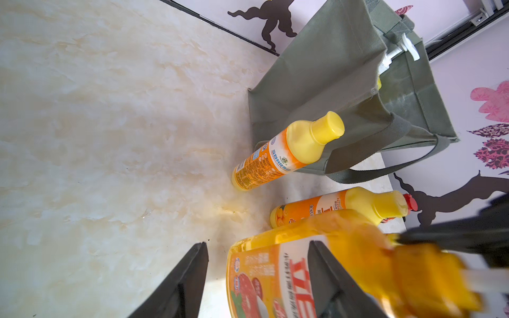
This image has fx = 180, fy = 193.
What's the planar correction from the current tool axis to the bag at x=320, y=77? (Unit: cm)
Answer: Shift 11.5 centimeters to the right and 5.7 centimeters up.
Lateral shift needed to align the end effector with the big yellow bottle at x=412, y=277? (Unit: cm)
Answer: From here, 8.2 centimeters to the right.
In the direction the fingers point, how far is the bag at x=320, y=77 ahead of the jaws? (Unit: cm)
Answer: Approx. 27.7 centimeters.
